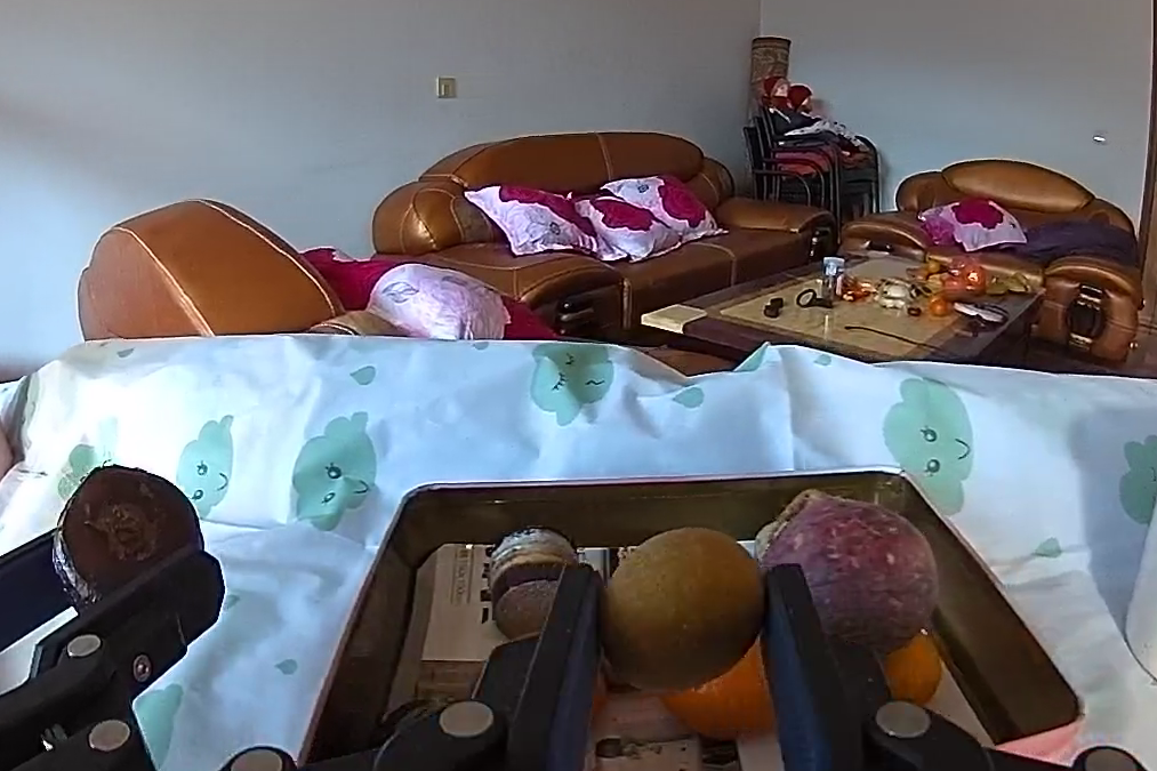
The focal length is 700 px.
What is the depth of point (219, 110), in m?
1.885
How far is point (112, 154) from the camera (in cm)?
161.4
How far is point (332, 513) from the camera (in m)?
0.298
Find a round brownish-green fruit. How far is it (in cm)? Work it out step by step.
Location: (682, 604)
Endpoints: (681, 529), (681, 689)
Apparent size = 689 - 529 = 160 px
True size ≈ 2.7 cm
Distance = focal length · true size / apparent size = 700 · 2.7 / 160 = 11.8 cm
